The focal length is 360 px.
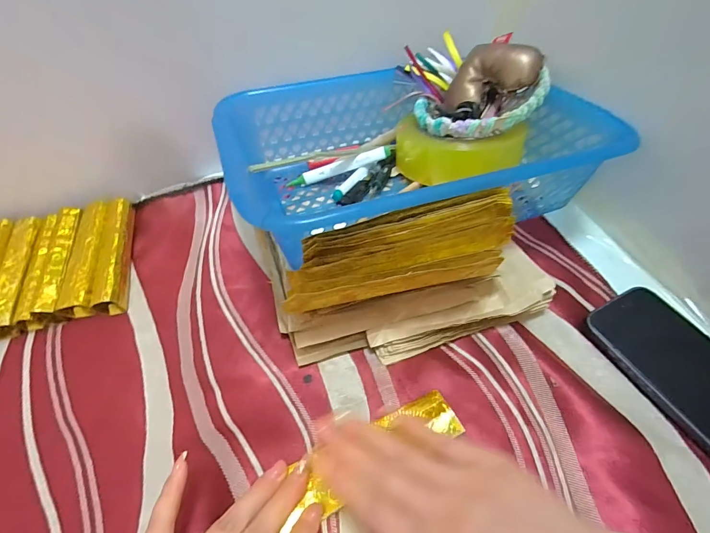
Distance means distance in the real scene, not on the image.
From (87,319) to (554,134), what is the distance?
471 millimetres

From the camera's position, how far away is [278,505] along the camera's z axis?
214 millimetres

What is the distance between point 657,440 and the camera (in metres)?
0.24

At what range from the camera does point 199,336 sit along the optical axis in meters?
0.30

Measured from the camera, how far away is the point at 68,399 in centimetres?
27.7

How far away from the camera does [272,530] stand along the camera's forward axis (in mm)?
204

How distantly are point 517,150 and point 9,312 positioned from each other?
1.540 ft

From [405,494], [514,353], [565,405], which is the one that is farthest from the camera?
[514,353]

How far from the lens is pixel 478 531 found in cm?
17.3

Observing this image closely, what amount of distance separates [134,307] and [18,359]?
9.3 cm

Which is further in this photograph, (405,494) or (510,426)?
(510,426)

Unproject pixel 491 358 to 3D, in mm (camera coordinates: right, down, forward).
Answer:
(105, 71, 279)

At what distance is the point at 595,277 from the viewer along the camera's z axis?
0.32 metres

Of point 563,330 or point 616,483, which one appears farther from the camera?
point 563,330

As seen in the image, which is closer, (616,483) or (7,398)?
(616,483)

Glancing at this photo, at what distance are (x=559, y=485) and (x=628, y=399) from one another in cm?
8.2

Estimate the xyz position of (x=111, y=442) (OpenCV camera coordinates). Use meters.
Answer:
(-0.173, 0.124, 0.256)

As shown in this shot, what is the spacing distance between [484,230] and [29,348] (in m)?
0.38

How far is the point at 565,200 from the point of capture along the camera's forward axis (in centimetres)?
33.5

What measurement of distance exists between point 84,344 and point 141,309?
0.05 meters

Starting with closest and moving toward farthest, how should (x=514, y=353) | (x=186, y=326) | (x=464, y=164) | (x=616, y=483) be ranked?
(x=616, y=483), (x=514, y=353), (x=186, y=326), (x=464, y=164)

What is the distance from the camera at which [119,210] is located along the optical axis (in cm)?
37.0

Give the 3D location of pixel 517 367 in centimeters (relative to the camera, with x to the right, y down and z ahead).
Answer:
(12.2, 7.5, 27.1)
